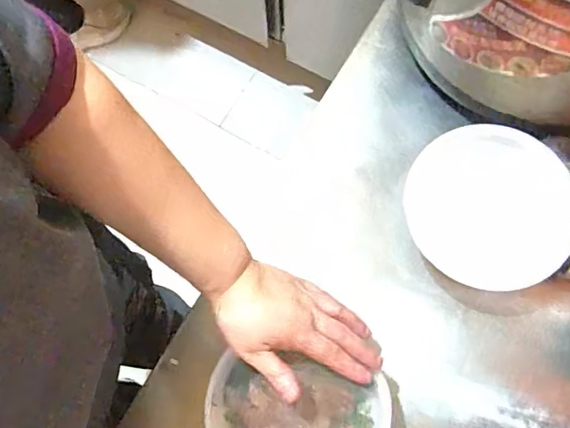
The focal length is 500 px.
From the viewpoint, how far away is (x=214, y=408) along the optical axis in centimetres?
44.5

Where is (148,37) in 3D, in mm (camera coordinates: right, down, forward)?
(-379, -485, 1407)

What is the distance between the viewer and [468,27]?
456mm

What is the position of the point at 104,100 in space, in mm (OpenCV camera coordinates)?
(-124, -78, 347)

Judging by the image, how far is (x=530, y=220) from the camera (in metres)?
0.49

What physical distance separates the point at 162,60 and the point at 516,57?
1.14m

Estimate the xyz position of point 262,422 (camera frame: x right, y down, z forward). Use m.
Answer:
(-0.020, 0.185, 0.442)

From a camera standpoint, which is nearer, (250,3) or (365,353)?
(365,353)

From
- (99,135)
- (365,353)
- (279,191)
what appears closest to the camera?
(99,135)

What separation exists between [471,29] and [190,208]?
0.29m

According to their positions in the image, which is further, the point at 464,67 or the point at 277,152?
the point at 277,152

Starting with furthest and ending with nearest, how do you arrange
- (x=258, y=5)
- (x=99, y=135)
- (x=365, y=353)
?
(x=258, y=5) > (x=365, y=353) > (x=99, y=135)

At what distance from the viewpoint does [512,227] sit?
48.8cm

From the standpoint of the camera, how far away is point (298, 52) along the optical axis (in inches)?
47.19

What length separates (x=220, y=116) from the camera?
139.2 cm

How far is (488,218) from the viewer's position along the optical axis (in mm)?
494

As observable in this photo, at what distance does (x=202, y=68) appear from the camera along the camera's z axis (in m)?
1.41

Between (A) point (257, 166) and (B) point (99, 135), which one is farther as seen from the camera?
(A) point (257, 166)

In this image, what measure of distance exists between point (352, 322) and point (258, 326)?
9.7 cm

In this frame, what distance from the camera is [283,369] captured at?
0.41m

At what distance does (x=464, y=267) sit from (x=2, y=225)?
394mm

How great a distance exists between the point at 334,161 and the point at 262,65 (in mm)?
354

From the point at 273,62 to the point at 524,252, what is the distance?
1.03 meters
